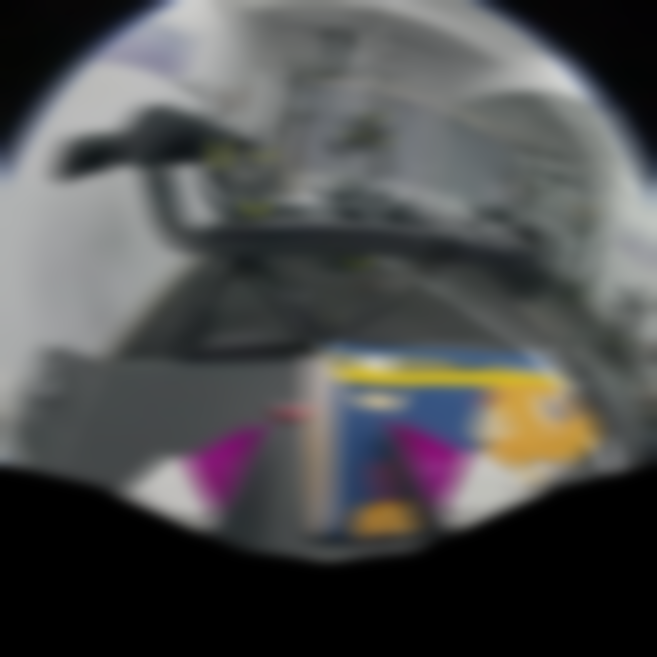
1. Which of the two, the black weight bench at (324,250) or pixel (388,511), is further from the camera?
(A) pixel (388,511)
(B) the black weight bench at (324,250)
B
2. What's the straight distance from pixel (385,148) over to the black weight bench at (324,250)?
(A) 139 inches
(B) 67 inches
B
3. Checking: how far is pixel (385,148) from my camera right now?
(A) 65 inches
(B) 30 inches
A
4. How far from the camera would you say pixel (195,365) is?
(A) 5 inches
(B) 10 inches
B
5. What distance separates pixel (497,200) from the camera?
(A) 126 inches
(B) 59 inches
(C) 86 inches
C
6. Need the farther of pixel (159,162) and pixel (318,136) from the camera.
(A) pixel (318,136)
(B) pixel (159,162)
A
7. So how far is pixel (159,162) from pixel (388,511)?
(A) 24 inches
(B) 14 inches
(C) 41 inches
A
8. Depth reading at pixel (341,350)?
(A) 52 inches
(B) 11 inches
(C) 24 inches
B
